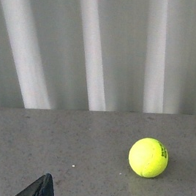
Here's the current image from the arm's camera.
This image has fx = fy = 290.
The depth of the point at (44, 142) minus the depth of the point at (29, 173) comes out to 8 centimetres.
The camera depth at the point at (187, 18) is 59 centimetres.
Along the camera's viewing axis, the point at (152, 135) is 61 centimetres out.
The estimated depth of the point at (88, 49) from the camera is 64 centimetres.
